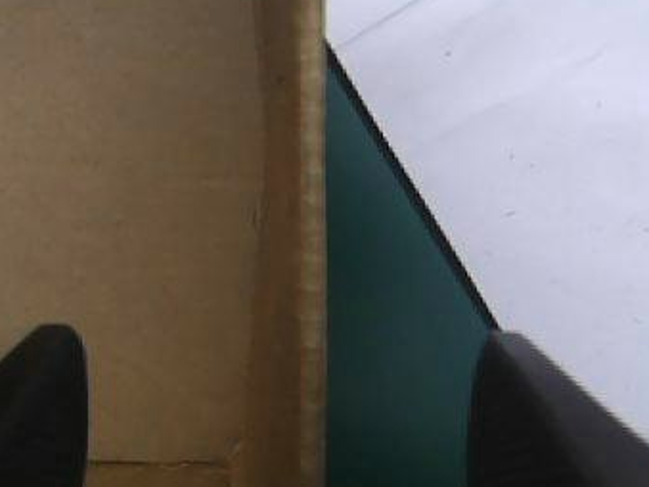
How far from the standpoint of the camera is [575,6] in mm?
277

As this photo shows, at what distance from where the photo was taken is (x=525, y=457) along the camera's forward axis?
4.06 inches

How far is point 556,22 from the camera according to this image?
0.911 ft

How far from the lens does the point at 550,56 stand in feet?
0.91

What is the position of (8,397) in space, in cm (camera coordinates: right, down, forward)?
(-3.2, 1.6, 9.8)

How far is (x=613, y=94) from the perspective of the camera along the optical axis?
0.920 feet

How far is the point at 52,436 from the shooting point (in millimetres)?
106

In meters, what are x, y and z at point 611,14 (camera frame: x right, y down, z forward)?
(0.084, -0.067, 0.278)

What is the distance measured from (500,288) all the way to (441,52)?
0.07 metres

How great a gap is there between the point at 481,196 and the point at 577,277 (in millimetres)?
36

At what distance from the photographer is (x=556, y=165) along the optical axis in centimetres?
28.2

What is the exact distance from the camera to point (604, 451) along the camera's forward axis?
0.306 feet

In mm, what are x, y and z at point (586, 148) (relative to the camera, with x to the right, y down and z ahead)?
(77, -28, 282)

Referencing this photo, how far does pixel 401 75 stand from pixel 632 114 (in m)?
0.07

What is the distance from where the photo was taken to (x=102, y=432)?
21.7cm
